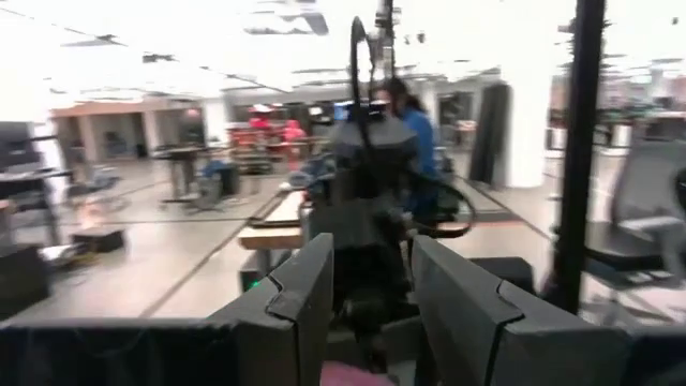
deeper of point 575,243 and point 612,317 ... point 612,317
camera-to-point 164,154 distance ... 5.11 m
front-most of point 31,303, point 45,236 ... point 31,303
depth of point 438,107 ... 4.83 m
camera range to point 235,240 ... 3.99 m
